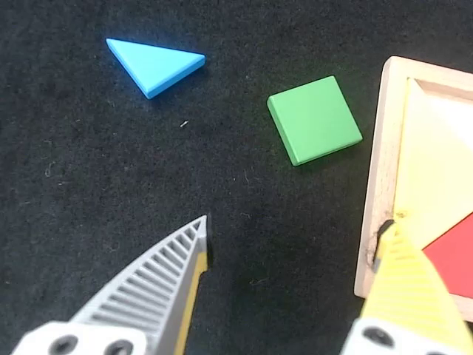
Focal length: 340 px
(1) Express the location of the light blue triangle relative to the camera as a 3D vector in inches, with the axes being x right, y down, z forward.
Solution: (-1.3, -2.0, 6.2)
(2) Report the vector from the camera to the green square as three numbers in inches, with axes x right, y down, z forward.
Solution: (1.6, -1.0, 6.3)
